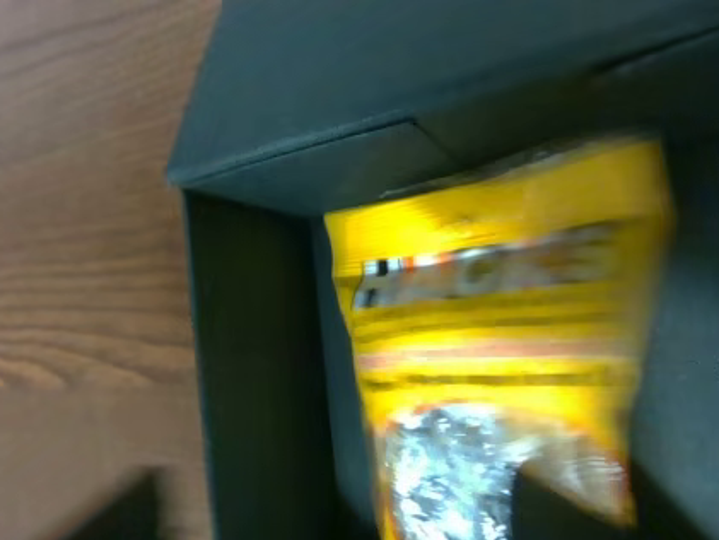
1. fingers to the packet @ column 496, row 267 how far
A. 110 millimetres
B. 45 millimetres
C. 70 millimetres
A.
